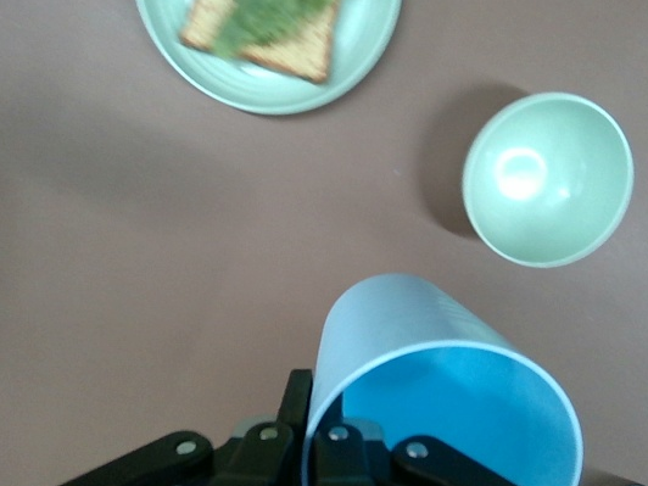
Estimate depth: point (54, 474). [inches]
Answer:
I'd say 19 inches.
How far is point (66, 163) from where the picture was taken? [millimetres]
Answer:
405 millimetres from the camera.
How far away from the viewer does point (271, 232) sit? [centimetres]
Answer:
Estimated at 42 centimetres.
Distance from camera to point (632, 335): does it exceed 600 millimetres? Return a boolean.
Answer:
false
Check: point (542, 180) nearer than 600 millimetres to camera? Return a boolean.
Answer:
true
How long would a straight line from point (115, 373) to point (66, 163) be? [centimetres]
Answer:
Close to 20 centimetres.
